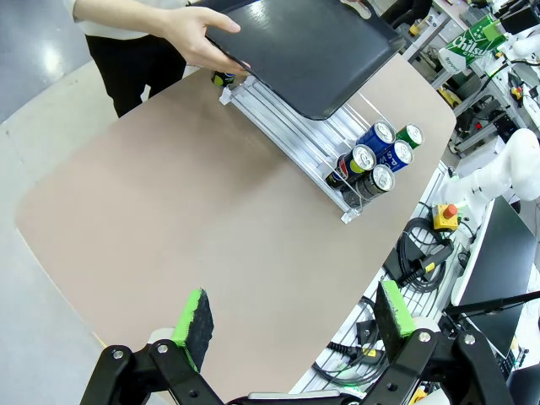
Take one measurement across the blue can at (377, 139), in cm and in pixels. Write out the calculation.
Physical span ≈ 4.9 cm
Edge pixels: (368, 130), (386, 148)
Span in the image = √((386 - 368)² + (148 - 130)²) = 25 px
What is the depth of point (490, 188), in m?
0.78
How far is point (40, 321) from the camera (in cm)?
101.7
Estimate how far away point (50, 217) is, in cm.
44.6
